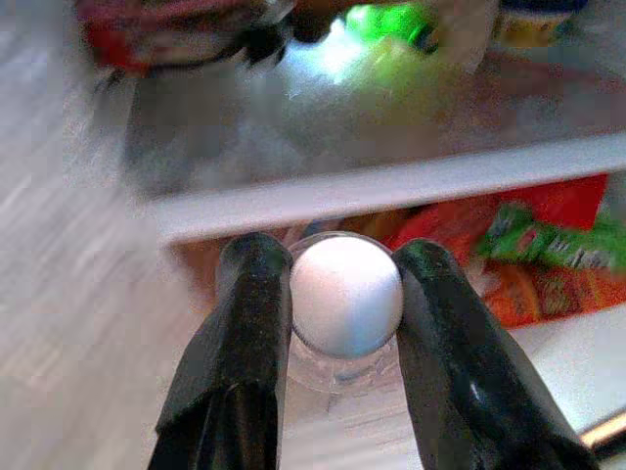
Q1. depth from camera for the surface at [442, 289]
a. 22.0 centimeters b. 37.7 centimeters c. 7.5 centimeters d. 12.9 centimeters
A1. c

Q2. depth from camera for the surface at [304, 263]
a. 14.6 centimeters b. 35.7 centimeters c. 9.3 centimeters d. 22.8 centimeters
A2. c

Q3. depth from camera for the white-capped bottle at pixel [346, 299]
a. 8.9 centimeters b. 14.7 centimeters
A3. a

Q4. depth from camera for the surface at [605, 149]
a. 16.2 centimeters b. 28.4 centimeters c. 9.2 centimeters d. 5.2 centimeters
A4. b

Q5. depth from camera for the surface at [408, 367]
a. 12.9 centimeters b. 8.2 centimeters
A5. b

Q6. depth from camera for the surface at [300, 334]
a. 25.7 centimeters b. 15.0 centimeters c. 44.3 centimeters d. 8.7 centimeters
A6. d

